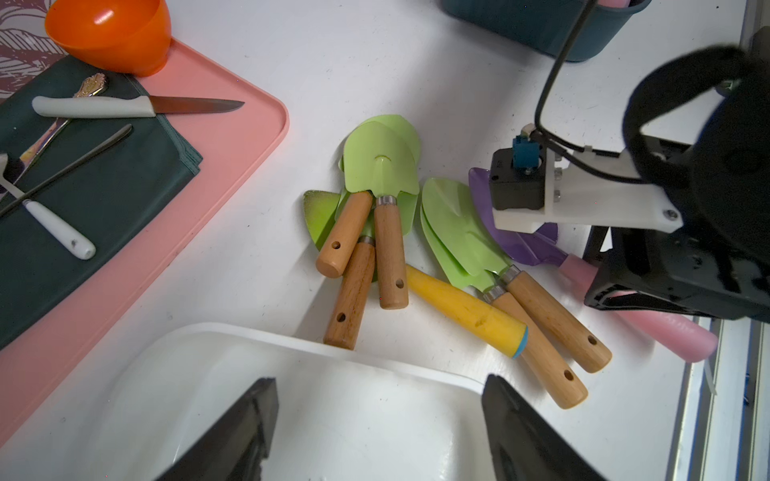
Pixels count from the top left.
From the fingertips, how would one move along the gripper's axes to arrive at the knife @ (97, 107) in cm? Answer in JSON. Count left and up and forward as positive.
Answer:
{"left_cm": 30, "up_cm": 7, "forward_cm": 25}
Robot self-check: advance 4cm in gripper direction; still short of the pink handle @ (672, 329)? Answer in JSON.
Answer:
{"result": true}
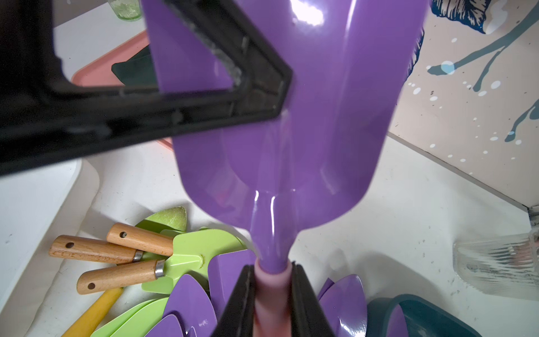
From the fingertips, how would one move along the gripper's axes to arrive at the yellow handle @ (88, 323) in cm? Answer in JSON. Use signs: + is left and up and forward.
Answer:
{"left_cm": 20, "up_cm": -15, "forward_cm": 5}
